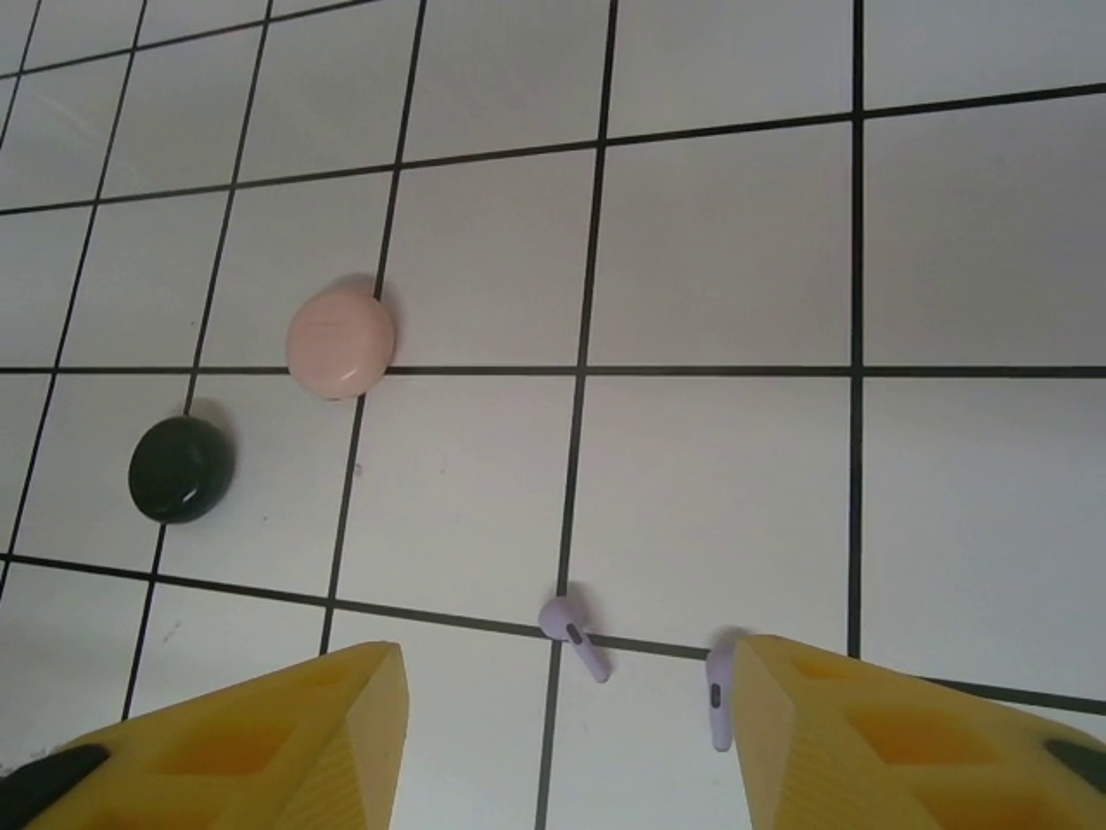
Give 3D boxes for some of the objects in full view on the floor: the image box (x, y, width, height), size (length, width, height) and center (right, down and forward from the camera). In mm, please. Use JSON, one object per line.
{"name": "pink round case", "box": [287, 284, 109, 115], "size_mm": [47, 44, 19], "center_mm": [-89, -29, 296]}

